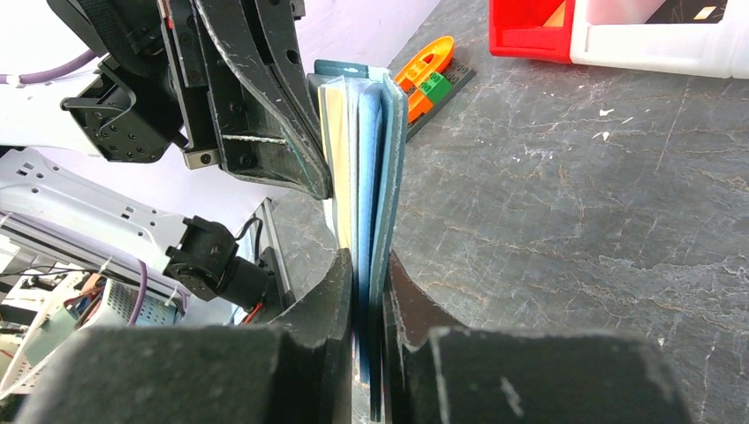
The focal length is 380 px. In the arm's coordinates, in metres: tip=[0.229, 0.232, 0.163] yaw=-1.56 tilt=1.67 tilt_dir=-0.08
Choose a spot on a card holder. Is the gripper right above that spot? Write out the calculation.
Card holder: pixel (382, 150)
Where the gripper would land: (546, 380)
Gap right in the image ≈ 0.046 m, after correcting for the viewing angle (in raw pixels, the point is left of the landing spot)
Gap up in the image ≈ -0.022 m, after correcting for the viewing angle (in raw pixels, the point is above the landing spot)
Image right, in the arm's axes = (cos(yaw), sin(yaw)) = (cos(-1.56), sin(-1.56)) = (0.011, -1.000)
Image up, in the arm's axes = (-sin(yaw), cos(yaw)) = (1.000, 0.011)
Move = gap right · image right + gap up · image up = 0.046 · (0.011, -1.000) + (-0.022) · (1.000, 0.011) = (-0.021, -0.046) m
Target = tip + move = (0.229, 0.232) + (-0.021, -0.046) = (0.208, 0.186) m
Distance to move = √((-0.021)² + (-0.046)²) = 0.051 m
Lined up (within 0.02 m)? 0.051 ≥ 0.02, so no
